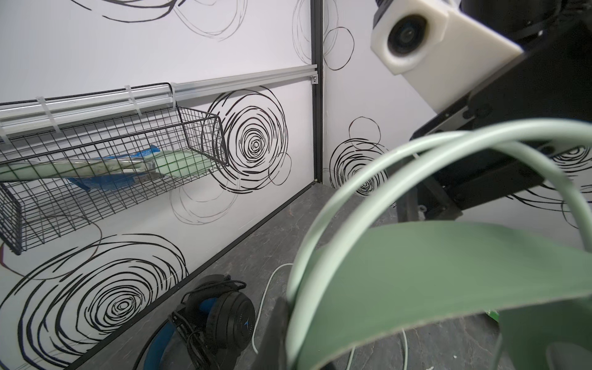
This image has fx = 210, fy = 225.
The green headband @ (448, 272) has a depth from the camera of 0.067m.
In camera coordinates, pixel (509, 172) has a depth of 0.135m.
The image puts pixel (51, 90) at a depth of 0.318m.
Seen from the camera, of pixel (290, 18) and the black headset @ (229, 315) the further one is pixel (290, 18).
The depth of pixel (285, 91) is 0.691m.
